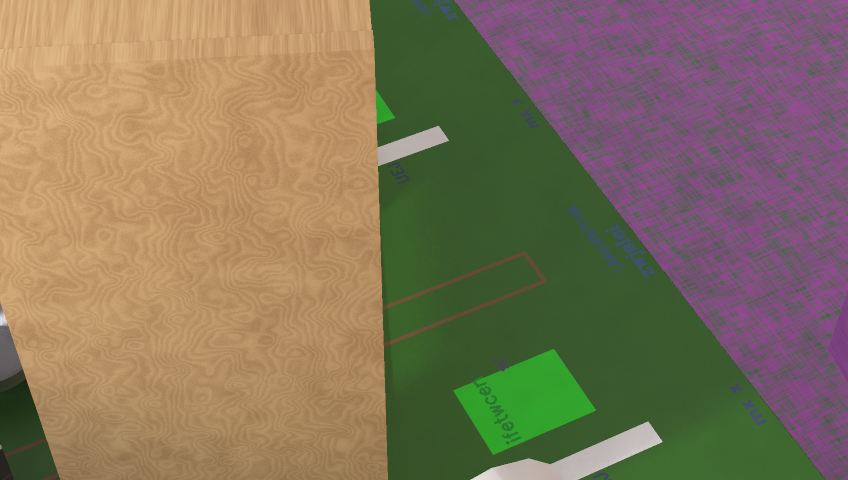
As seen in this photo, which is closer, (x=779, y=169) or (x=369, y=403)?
(x=369, y=403)

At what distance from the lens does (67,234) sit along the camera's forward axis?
31.63 inches

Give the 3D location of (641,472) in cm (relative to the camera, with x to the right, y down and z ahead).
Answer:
(16.5, 17.7, 116.7)

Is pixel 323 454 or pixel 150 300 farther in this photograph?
pixel 323 454

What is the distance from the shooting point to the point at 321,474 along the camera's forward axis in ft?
3.28

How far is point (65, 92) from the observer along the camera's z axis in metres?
0.73

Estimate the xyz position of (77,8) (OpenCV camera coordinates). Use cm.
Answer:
(-16.7, -11.2, 74.0)

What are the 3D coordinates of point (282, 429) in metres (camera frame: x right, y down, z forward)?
(-0.088, 0.118, 0.957)

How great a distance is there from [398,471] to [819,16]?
5.969 ft

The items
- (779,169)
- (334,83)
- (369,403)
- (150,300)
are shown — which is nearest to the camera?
(334,83)

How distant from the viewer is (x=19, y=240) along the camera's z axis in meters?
0.80

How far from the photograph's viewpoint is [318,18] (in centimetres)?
73.6

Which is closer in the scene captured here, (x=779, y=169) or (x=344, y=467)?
(x=344, y=467)

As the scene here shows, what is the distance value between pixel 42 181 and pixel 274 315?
0.16 m

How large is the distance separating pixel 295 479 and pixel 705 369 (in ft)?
1.27

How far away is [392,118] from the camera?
55.64 inches

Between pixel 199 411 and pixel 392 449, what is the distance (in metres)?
0.28

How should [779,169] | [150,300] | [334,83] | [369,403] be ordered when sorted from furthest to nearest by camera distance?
[779,169] → [369,403] → [150,300] → [334,83]

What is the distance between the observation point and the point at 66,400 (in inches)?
36.06

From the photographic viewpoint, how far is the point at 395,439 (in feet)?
3.89

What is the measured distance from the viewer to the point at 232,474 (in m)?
0.99

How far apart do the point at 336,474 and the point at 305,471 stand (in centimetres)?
2.1

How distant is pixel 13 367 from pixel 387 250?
12.67 inches
